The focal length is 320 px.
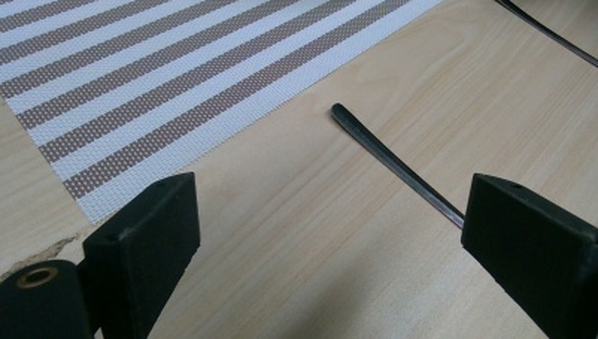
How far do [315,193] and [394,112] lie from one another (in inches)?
2.80

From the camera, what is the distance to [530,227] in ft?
0.239

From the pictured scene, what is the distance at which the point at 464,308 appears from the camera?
5.42 inches

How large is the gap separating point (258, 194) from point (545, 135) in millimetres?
175

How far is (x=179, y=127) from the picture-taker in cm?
16.2

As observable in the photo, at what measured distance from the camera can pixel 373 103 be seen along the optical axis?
0.186 m

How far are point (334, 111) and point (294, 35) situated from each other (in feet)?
0.212

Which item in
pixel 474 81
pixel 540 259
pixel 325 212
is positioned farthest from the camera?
pixel 474 81

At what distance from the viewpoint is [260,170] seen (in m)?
0.156

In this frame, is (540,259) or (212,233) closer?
(540,259)

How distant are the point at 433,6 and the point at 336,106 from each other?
0.134 m

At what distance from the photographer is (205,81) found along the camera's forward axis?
0.177 m

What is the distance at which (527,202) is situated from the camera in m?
0.074

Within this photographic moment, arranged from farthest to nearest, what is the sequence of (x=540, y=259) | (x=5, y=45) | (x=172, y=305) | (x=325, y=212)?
(x=5, y=45) → (x=325, y=212) → (x=172, y=305) → (x=540, y=259)

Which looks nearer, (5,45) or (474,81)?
(5,45)

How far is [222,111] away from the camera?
16.9 centimetres

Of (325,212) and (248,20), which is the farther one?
(248,20)

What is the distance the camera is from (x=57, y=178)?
0.142 meters

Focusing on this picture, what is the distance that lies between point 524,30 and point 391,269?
0.220m

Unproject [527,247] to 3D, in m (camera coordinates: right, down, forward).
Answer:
(0.053, 0.018, 0.074)

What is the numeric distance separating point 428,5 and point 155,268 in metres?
0.256

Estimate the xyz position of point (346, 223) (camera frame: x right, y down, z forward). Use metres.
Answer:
(0.022, 0.025, 0.149)

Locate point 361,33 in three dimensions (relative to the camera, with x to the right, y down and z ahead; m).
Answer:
(0.042, -0.090, 0.213)
